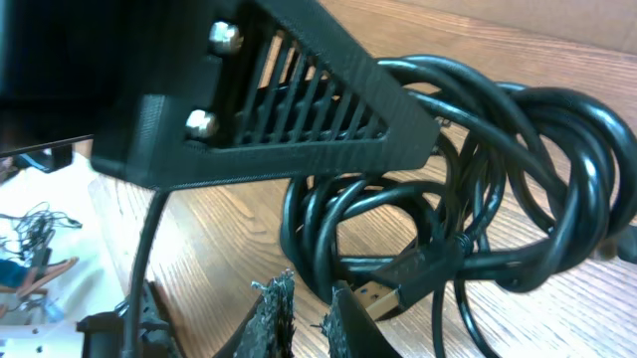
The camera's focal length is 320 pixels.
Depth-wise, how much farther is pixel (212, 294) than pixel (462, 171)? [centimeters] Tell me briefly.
Close to 39.0 cm.

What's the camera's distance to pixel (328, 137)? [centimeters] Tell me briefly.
Around 8.9 cm.

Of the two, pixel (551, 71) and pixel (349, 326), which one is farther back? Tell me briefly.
That would be pixel (551, 71).

